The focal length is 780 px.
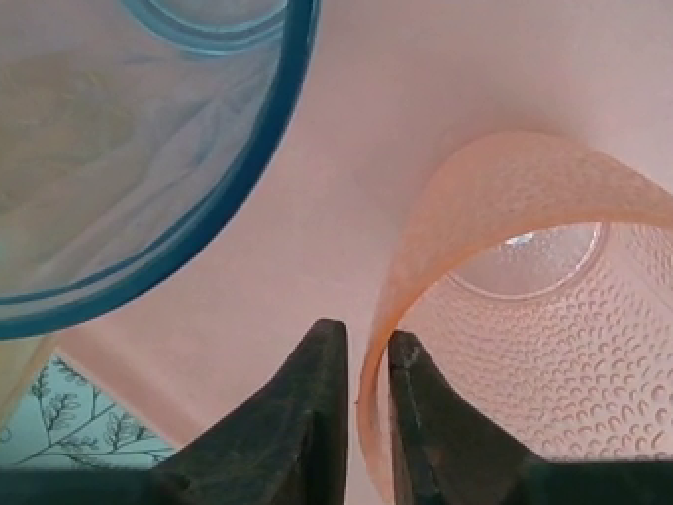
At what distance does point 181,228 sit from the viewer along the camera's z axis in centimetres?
8.0

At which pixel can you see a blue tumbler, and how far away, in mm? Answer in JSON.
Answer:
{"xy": [30, 44], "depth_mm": 210}

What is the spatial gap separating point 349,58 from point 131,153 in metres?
0.067

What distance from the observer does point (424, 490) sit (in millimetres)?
72

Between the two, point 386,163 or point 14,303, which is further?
point 386,163

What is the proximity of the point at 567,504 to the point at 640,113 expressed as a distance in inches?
7.60

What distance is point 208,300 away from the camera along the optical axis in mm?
238

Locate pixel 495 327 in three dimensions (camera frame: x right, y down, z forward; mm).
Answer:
(42, 20, 205)

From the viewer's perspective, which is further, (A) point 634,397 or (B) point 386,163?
(B) point 386,163

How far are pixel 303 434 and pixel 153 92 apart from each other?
0.482ft

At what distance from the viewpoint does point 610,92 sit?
20.4 cm

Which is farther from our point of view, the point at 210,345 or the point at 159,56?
the point at 210,345

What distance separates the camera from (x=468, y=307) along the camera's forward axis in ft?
0.695

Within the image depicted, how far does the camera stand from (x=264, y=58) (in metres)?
0.207

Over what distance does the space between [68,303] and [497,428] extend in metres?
0.051

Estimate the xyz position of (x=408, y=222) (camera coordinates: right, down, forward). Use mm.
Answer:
(20, -8, 218)

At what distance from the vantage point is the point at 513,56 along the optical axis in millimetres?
202

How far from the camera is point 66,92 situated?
8.44 inches
